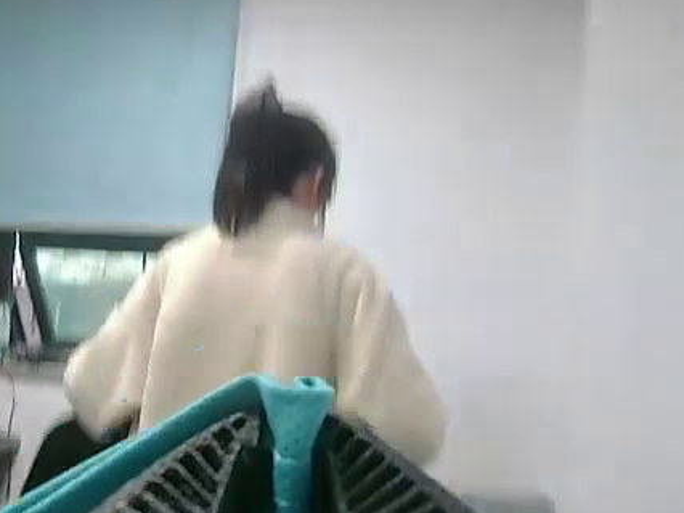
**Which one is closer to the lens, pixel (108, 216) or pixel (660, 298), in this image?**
pixel (660, 298)

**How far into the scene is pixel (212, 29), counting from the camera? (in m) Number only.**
2.0

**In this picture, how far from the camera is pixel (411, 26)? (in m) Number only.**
1.9

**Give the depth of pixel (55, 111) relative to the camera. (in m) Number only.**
2.2

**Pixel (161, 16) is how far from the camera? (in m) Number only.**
2.1

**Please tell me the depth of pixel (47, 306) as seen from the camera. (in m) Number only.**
2.1

